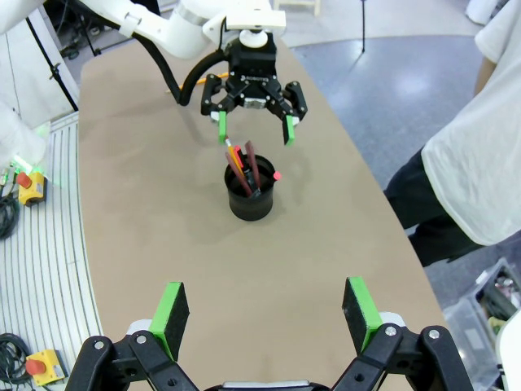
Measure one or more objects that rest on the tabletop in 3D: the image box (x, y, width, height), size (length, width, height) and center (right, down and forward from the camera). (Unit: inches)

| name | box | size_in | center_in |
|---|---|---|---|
| black pen holder | [224, 155, 51, 67] | [3.4, 3.1, 3.6] | [-0.6, -0.1, 20.2] |

